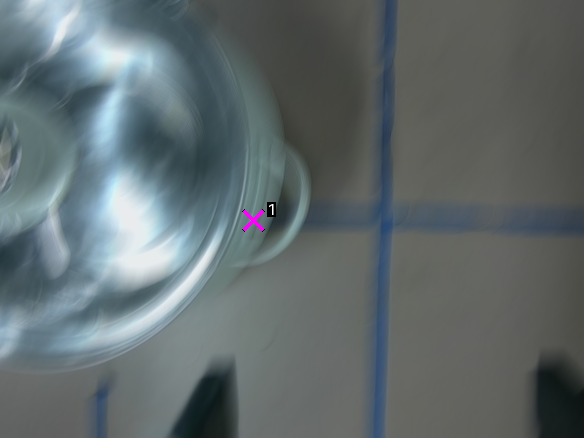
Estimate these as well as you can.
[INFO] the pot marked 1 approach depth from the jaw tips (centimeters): 17
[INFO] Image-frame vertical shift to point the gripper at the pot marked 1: up
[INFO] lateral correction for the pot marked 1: left
